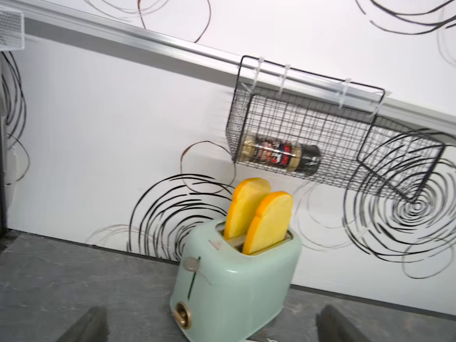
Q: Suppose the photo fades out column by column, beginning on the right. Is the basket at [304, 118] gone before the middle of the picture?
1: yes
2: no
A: 1
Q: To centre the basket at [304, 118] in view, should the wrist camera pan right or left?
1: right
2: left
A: 1
